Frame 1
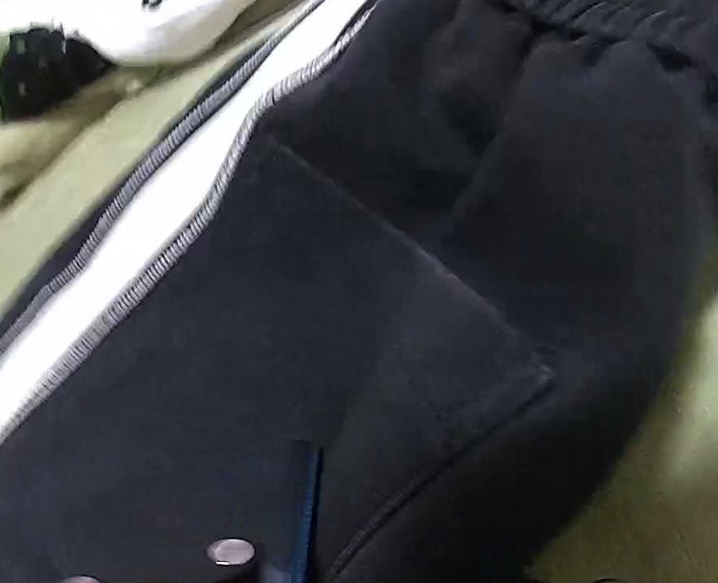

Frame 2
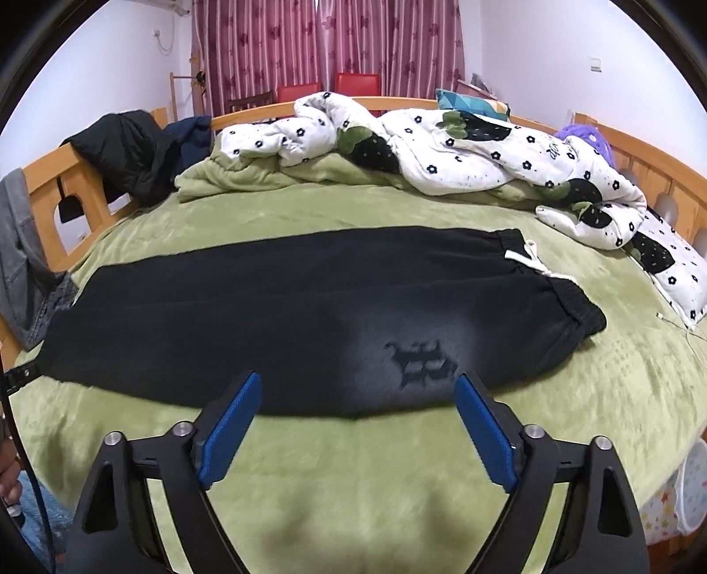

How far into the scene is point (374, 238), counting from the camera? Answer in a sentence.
Point (374, 238) sits 44.8 centimetres from the camera.
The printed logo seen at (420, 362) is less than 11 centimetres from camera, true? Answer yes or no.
No
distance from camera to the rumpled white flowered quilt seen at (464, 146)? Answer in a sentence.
Looking through the camera, the rumpled white flowered quilt seen at (464, 146) is about 58.6 centimetres away.
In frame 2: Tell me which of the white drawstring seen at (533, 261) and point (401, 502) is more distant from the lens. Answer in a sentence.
Of the white drawstring seen at (533, 261) and point (401, 502), the more distant from the viewpoint is the white drawstring seen at (533, 261).
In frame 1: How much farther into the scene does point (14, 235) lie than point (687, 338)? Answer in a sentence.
Measured from the camera, point (14, 235) sits behind point (687, 338) by 28.8 centimetres.
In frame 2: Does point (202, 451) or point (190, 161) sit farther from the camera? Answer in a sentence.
Of point (202, 451) and point (190, 161), the more remote from the camera is point (190, 161).
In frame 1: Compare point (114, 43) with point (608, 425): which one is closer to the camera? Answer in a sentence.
Between point (114, 43) and point (608, 425), the one closer to the camera is point (608, 425).
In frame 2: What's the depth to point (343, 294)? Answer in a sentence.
Point (343, 294) appears at a camera distance of 31.8 centimetres.
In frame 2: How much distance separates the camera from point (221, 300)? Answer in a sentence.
Seen from the camera, point (221, 300) lies at a depth of 31.4 centimetres.
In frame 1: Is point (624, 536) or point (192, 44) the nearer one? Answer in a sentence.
Between point (192, 44) and point (624, 536), the nearer to the camera turns out to be point (624, 536).
